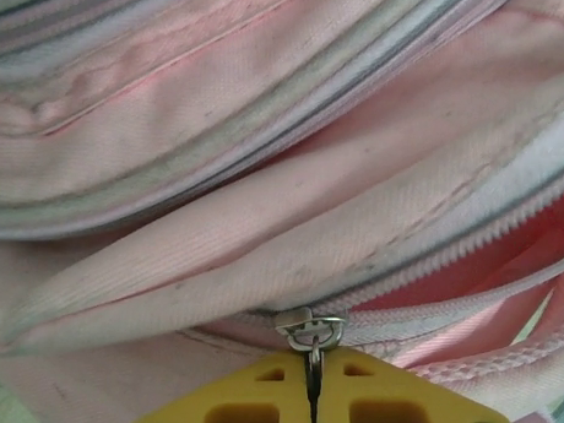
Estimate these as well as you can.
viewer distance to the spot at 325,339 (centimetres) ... 8.8
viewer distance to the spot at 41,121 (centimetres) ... 10.9
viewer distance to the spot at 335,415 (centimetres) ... 6.7
